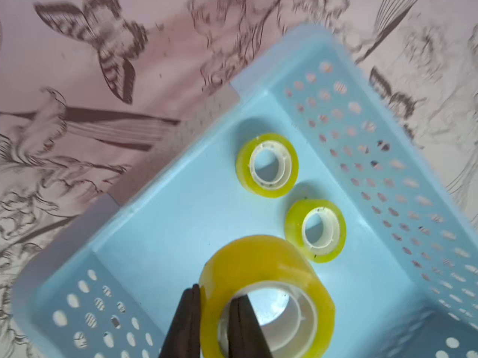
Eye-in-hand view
> Which way, left or right, should you tell someone standing behind the camera and facing the same way to turn so the blue basket at <435, 325> is straight ahead?
Right
> Starting a slow upward pan at the bottom of the picture, which would a viewer see before the other: the small yellow tape roll at <273, 143> or the big yellow tape roll at <258, 263>?
The big yellow tape roll
